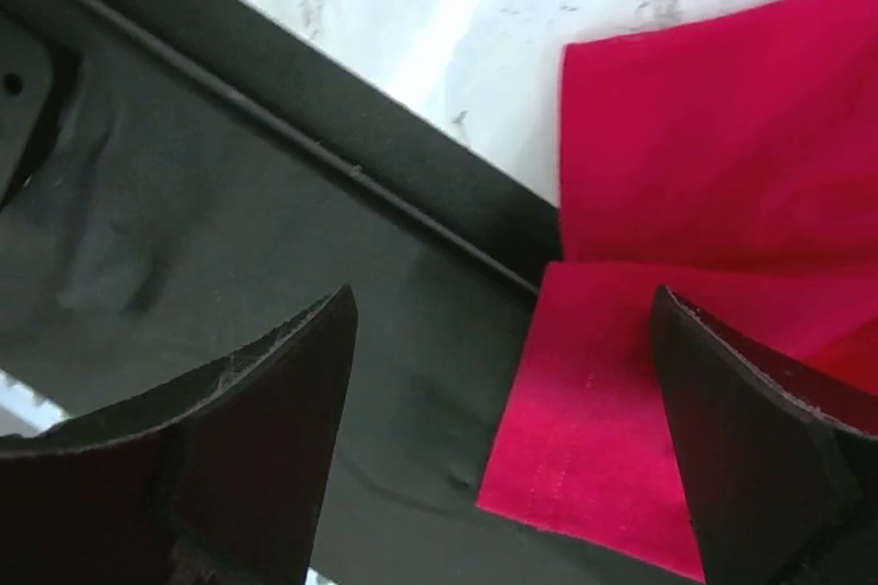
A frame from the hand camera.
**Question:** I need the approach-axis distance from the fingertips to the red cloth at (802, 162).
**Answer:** 3.3 cm

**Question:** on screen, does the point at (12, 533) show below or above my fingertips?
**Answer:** Below

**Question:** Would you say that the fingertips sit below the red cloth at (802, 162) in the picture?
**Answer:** Yes

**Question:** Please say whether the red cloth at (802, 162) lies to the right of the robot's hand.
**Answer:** Yes

